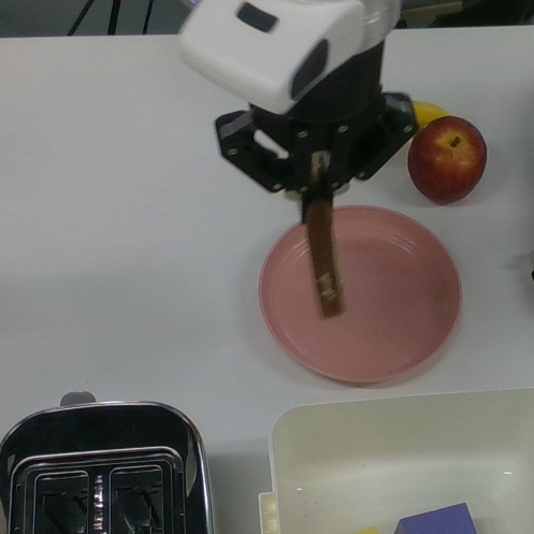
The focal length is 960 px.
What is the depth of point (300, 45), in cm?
46.5
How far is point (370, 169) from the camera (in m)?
0.635
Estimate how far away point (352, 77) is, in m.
0.528
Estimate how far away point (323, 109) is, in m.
0.543
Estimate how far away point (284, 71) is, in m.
0.463
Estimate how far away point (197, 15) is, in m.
0.475
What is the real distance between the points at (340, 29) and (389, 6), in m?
0.036
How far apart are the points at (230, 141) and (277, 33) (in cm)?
13.2
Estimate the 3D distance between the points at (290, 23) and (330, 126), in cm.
12.9
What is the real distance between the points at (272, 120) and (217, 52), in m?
0.114
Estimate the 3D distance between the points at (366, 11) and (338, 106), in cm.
7.0
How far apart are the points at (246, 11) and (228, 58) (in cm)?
2.6
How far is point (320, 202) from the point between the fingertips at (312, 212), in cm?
1.7
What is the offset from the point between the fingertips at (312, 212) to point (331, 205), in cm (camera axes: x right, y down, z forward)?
1.4, -0.2, -1.4
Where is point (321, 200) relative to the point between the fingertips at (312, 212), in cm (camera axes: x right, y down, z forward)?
0.7, -0.4, -2.4
